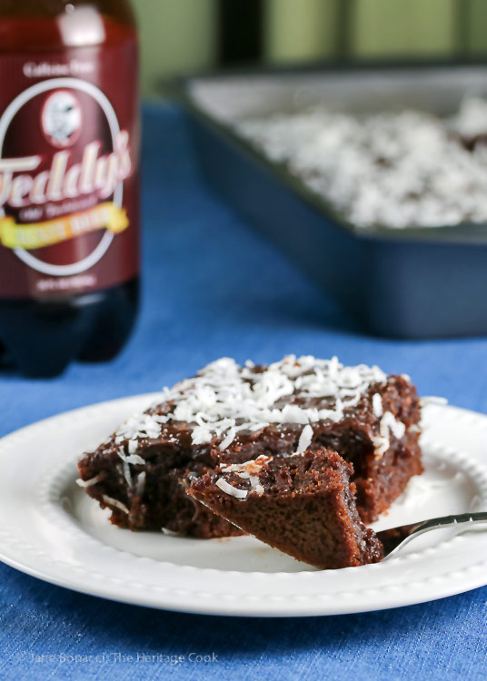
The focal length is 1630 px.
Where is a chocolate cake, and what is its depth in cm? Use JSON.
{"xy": [256, 431], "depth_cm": 43.9}
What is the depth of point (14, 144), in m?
0.554
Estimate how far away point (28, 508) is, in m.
0.443
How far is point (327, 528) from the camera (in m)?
0.413
